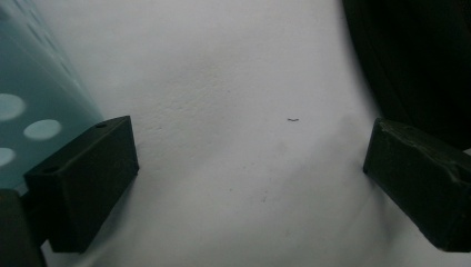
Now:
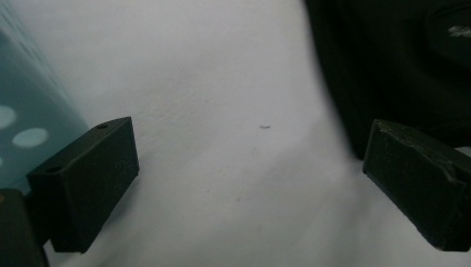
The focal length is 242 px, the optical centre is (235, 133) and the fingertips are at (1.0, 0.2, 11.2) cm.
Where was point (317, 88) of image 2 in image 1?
[351, 76]
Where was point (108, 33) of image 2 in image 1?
[125, 21]
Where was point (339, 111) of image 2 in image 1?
[377, 102]
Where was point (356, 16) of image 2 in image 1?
out of view
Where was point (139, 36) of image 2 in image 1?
[157, 23]
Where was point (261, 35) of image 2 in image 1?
[288, 18]
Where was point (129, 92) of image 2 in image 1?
[146, 83]
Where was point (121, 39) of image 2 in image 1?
[138, 27]
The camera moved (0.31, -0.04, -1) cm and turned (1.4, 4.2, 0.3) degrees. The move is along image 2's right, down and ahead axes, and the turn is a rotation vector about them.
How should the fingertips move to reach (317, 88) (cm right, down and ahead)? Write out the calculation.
Same point in image 1: (351, 76)
Lens distortion: small
Corrected for the turn = (351, 76) rotated by (-1.4, -4.2, -0.3) degrees = (329, 83)
Parallax in x = 329 - 317 = 12 px
Pixels from centre = 329 - 235 = 94 px
Depth = (focal length · move right - pixels from centre · move ahead) / parallax = (242 · 0.31 - 94 · (-1)) / 12 = (75.02 - (-94)) / 12 = 169.02 / 12 = 14.1 cm
Right of the camera = (x - centre x) · depth / focal length = (317 - 235) · 14.1 / 242 = 4.8 cm
Down from the camera = (y - centre y) · depth / focal length = (88 - 133) · 14.1 / 242 = -2.6 cm
Offset = (right, down, depth) - fingertips = (4.8, -2.6, 14.1) - (1.0, 0.2, 11.2) = (3.8, -2.8, 2.9) cm
Between the fingers? no
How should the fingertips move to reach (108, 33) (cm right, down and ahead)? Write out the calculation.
Same point in image 1: (125, 21)
Lens distortion: small
Corrected for the turn = (125, 21) rotated by (-1.4, -4.2, -0.3) degrees = (104, 25)
Parallax in y = 25 - 33 = -8 px, too small to triangulate
Depth ≈ 13.4 cm
Right of the camera = (x - centre x) · depth / focal length = (108 - 235) · 13.4 / 242 = -7.0 cm
Down from the camera = (y - centre y) · depth / focal length = (33 - 133) · 13.4 / 242 = -5.5 cm
Offset = (right, down, depth) - fingertips = (-7.0, -5.5, 13.4) - (1.0, 0.2, 11.2) = (-8.0, -5.7, 2.2) cm
Between the fingers? no
